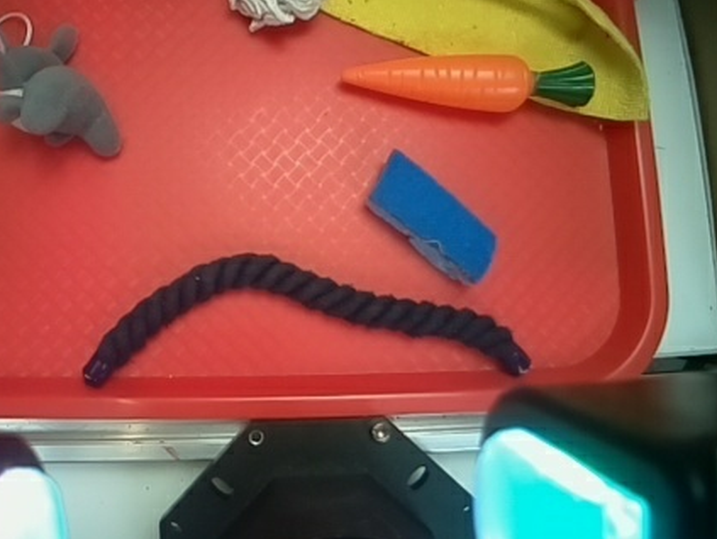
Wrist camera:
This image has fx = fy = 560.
Q: At what distance from the camera does point (402, 473) appear? Round it.
A: Somewhere near 28 centimetres.
Q: At what distance from the camera does point (566, 107) appear? Round it.
A: I'd say 31 centimetres.
Q: Find the carrot. Give the pixel, then the depth in cm.
A: (465, 83), 29 centimetres
